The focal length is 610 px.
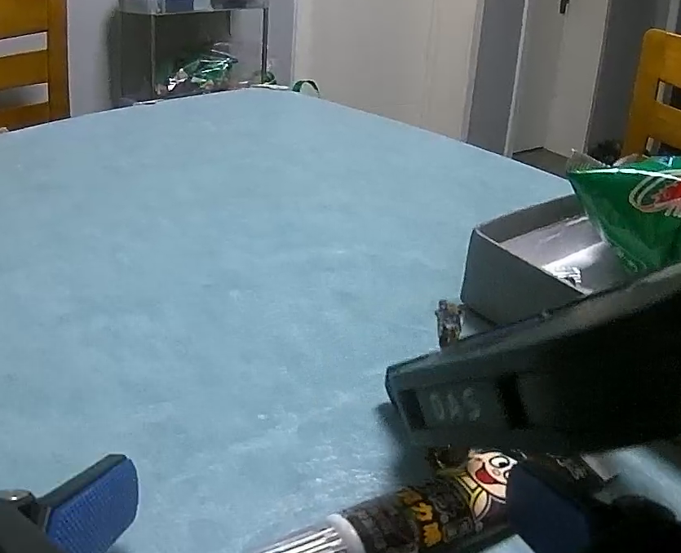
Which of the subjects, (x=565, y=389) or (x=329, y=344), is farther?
(x=329, y=344)

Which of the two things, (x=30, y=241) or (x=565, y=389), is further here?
(x=30, y=241)

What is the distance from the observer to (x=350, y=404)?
0.224 meters

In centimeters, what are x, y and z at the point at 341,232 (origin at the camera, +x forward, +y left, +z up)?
(35.5, -0.1, 2.6)

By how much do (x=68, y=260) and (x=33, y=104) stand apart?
3.469 feet

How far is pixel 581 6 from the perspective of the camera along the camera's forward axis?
307.7 cm

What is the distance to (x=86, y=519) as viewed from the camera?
117 mm

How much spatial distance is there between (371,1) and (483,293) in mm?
2069

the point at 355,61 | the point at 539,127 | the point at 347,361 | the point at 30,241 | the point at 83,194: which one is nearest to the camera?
the point at 347,361

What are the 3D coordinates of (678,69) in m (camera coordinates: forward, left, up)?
(0.982, -0.647, 0.403)

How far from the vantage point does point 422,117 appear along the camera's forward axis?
8.391ft

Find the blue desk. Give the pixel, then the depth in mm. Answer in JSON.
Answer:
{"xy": [143, 279], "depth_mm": 293}

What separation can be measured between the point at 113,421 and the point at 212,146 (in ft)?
1.077

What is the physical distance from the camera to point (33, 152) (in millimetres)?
463

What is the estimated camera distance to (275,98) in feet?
2.160

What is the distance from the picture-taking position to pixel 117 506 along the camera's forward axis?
13.4cm

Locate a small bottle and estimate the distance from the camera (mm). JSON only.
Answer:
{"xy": [387, 537], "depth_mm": 147}

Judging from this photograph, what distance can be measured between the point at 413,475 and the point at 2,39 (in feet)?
4.130

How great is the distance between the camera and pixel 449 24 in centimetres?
232.0
